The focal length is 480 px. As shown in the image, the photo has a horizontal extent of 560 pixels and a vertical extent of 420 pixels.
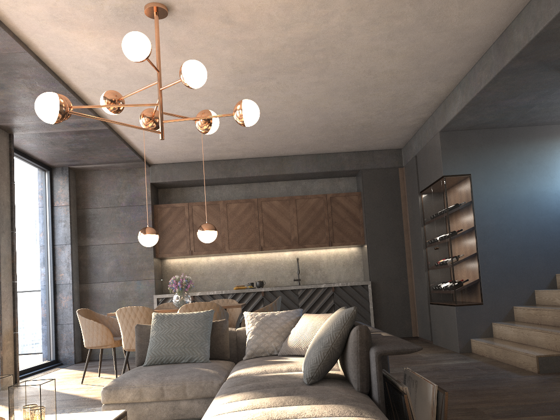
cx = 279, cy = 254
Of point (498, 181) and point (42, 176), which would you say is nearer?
point (498, 181)

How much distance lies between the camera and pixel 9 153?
5836 millimetres

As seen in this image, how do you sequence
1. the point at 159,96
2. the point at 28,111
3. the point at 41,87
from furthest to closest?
the point at 28,111 → the point at 41,87 → the point at 159,96

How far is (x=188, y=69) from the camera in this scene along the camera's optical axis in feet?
10.7

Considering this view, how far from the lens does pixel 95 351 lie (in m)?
7.55

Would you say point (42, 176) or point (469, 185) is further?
point (42, 176)

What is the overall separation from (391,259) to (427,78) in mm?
3167

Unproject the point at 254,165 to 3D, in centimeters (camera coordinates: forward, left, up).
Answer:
(778, 42, 143)

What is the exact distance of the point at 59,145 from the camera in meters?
6.43

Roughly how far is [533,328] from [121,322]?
13.8ft

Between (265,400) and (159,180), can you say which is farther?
(159,180)

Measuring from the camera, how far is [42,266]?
7.05m

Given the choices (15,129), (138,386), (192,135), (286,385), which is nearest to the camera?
(286,385)

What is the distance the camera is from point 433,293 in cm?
674

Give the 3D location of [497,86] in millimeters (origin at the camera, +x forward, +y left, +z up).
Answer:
(4748, -2137, 1648)

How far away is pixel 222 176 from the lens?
7764 mm

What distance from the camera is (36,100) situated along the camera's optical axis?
115 inches

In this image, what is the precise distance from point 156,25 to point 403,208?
202 inches

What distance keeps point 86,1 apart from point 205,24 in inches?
34.9

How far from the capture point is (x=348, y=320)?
2666 millimetres

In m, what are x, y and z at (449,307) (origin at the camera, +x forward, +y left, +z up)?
(6.09, -2.14, -0.67)

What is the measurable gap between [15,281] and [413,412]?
5.05 m

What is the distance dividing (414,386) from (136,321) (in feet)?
9.88
